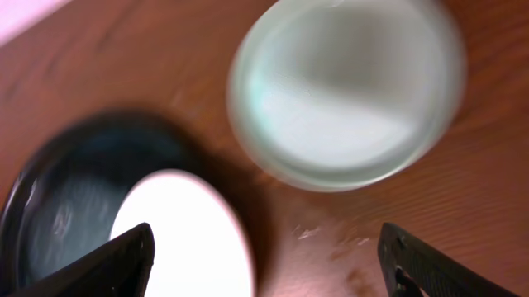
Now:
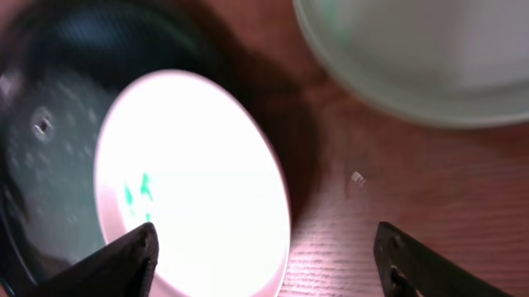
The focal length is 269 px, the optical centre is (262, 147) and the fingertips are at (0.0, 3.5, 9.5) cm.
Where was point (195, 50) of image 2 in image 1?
[179, 157]
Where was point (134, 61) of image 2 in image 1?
[136, 167]
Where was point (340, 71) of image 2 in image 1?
[270, 163]
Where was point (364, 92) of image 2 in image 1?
[286, 176]
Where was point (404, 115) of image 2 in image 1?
[318, 186]
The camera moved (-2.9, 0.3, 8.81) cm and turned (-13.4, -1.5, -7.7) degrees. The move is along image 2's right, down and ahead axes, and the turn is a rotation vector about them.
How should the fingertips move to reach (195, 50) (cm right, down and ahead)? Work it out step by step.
Match in image 1: (179, 157)
Lens distortion: small
With the camera's turn undone = (179, 157) rotated by (13.4, 1.5, 7.7) degrees = (188, 83)
Parallax in y = 83 - 50 = 33 px
Pixels from centre = 83 - 147 = -64 px
Depth = (focal length · move down - pixels from centre · move ahead) / parallax = (269 · 0.3 - (-64) · 8.81) / 33 = (80.7 - (-563.84)) / 33 = 644.54 / 33 = 19.5 cm
Right of the camera = (x - centre x) · depth / focal length = (195 - 262) · 19.5 / 269 = -4.9 cm
Down from the camera = (y - centre y) · depth / focal length = (50 - 147) · 19.5 / 269 = -7.0 cm
From the fingertips = (right, down, depth) - fingertips = (-4.9, -7.0, 19.5) - (0.0, 3.5, 9.5) = (-4.9, -10.5, 10.0) cm
Between the fingers? no
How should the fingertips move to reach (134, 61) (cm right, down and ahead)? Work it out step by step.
Match in image 1: (136, 167)
Lens distortion: small
With the camera's turn undone = (136, 167) rotated by (13.4, 1.5, 7.7) degrees = (145, 87)
Parallax in y = 87 - 61 = 26 px
Pixels from centre = 87 - 147 = -60 px
Depth = (focal length · move down - pixels from centre · move ahead) / parallax = (269 · 0.3 - (-60) · 8.81) / 26 = (80.7 - (-528.6)) / 26 = 609.3 / 26 = 23.4 cm
Right of the camera = (x - centre x) · depth / focal length = (134 - 262) · 23.4 / 269 = -11.1 cm
Down from the camera = (y - centre y) · depth / focal length = (61 - 147) · 23.4 / 269 = -7.5 cm
From the fingertips = (right, down, depth) - fingertips = (-11.1, -7.5, 23.4) - (0.0, 3.5, 9.5) = (-11.1, -11.0, 13.9) cm
Between the fingers? no
